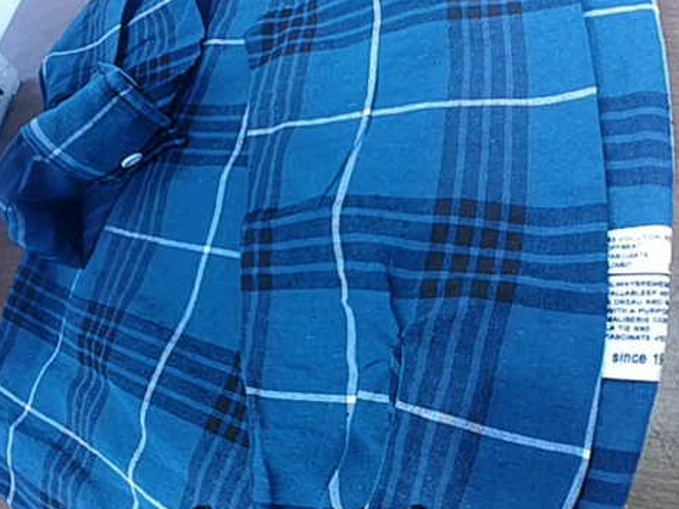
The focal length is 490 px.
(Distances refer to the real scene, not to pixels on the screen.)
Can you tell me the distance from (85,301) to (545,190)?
0.805 feet

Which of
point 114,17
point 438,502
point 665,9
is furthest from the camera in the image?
point 114,17

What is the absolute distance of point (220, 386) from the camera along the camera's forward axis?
20.7 centimetres

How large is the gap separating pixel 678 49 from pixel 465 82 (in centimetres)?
9.7

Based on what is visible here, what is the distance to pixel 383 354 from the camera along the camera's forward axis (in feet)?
0.554

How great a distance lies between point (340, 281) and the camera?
0.186 m

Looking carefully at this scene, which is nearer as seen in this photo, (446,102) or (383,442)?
(383,442)

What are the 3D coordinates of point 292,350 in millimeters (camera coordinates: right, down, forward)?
(-18, 37, 187)

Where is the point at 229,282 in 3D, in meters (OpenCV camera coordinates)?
(-0.051, 0.013, 0.224)

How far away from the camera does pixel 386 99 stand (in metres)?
0.203

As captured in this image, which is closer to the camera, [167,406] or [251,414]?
[251,414]

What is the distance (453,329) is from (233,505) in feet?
0.371

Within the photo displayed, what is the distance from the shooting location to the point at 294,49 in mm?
238

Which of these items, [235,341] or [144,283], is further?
[144,283]

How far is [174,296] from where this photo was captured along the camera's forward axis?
23.4cm

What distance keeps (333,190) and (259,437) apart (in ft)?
0.329

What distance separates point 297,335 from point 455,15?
15.5cm

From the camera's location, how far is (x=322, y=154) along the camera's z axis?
205 millimetres

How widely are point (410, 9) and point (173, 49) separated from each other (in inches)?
6.13

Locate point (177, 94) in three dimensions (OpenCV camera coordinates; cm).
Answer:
(-9.6, -9.8, 27.3)

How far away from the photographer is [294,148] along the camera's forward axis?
21.5cm

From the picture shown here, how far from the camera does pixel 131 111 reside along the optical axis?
23.2 cm

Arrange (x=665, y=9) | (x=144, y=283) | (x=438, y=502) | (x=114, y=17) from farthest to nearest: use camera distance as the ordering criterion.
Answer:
(x=114, y=17) → (x=144, y=283) → (x=665, y=9) → (x=438, y=502)
